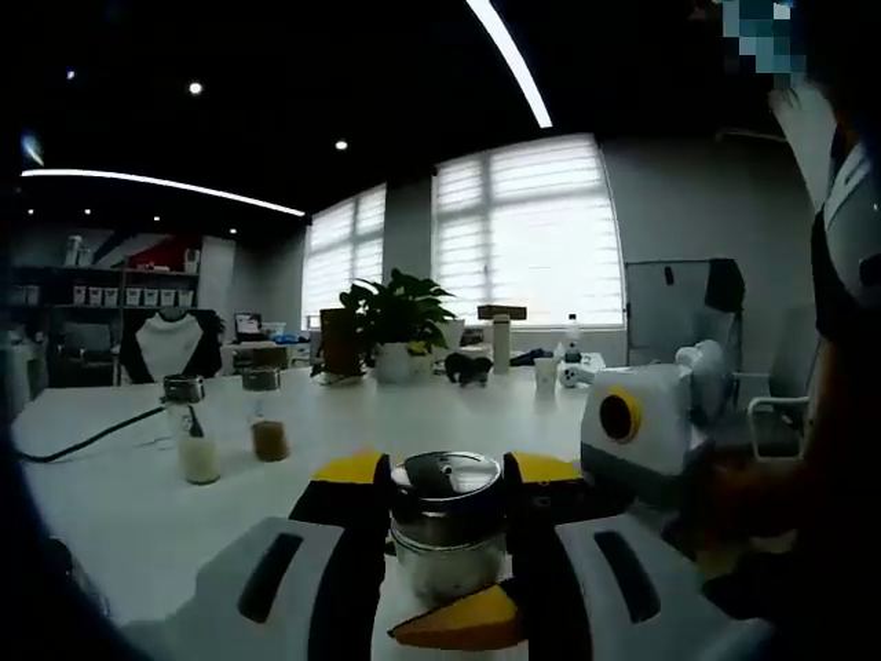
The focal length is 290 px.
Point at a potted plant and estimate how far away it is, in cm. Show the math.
Location: (399, 316)
Edges: (358, 340), (442, 307)
Size in the image = sqrt((442 - 358)^2 + (340 - 307)^2) = 90 px
Actual size ≈ 29.0 cm
Depth = focal length * actual size / size in the image = 290 * 29.0 / 90 = 93.4 cm
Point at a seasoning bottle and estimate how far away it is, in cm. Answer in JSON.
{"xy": [262, 382], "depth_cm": 30.4}
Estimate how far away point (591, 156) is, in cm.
201.4
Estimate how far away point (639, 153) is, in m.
1.744
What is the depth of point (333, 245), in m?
3.603
